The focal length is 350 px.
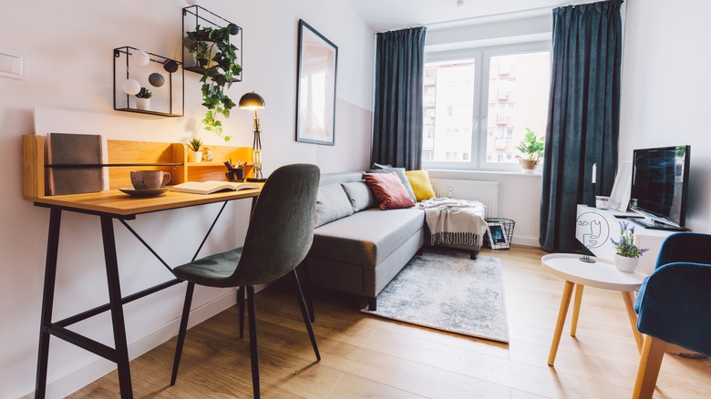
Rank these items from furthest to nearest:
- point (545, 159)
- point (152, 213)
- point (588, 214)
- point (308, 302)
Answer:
point (545, 159)
point (588, 214)
point (308, 302)
point (152, 213)

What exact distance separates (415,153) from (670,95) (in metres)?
2.36

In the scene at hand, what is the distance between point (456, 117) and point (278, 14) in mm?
2607

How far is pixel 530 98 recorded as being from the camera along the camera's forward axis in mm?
4027

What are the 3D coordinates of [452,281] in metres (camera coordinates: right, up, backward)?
(0.75, -0.63, -2.73)

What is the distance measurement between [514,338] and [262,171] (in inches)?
73.2

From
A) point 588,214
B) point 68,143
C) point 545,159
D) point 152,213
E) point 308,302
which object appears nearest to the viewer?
point 68,143

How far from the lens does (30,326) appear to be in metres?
1.31

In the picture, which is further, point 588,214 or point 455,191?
point 455,191

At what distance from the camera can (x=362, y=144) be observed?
168 inches

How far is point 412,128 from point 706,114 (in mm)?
2645

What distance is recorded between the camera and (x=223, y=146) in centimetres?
206

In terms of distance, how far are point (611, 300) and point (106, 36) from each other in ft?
10.8

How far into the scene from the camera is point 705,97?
198 centimetres

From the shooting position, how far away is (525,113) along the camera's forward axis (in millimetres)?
4059

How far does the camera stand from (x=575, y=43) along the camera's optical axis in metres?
3.52

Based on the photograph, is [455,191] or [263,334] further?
[455,191]

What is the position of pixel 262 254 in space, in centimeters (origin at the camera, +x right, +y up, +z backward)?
(-34, -20, -127)

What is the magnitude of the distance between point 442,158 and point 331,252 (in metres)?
2.75

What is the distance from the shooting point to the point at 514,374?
1573mm

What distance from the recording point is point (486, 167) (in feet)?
14.0

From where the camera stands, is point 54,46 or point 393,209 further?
point 393,209

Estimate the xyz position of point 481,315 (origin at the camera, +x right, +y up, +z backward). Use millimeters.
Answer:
(767, -706, -2133)
